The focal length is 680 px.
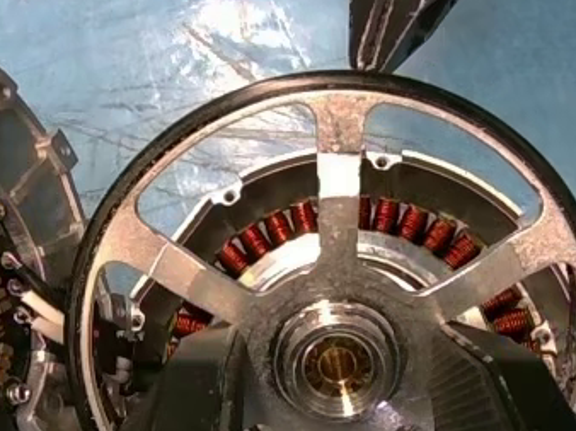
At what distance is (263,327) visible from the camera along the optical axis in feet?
0.34

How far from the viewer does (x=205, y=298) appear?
0.351 ft

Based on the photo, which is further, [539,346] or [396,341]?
[539,346]

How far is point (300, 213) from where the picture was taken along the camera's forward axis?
0.421ft

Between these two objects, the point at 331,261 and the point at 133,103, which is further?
the point at 133,103

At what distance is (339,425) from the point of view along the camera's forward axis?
0.10m

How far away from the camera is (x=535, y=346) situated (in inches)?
5.38

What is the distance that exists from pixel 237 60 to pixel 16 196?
108 millimetres

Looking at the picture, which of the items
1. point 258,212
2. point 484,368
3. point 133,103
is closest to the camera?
point 484,368

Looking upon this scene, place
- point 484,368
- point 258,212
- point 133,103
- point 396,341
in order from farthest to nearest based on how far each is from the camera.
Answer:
1. point 133,103
2. point 258,212
3. point 396,341
4. point 484,368

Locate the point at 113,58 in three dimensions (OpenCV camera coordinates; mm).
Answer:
(-55, -49, 215)

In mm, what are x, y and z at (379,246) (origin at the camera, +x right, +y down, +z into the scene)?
(17, 6, 126)

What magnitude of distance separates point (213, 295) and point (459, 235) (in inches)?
2.21

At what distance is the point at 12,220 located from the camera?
0.11 metres

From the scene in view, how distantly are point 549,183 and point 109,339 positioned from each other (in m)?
0.08

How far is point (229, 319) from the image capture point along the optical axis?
4.16 inches

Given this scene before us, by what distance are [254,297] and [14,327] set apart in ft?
0.13

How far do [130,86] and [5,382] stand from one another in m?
0.12

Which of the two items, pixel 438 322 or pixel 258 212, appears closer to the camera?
pixel 438 322

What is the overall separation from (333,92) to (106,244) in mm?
45

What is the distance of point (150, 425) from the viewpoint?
75 millimetres

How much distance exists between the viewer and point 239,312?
0.345 feet

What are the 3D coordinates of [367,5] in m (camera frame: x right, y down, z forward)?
(0.017, -0.044, 0.144)
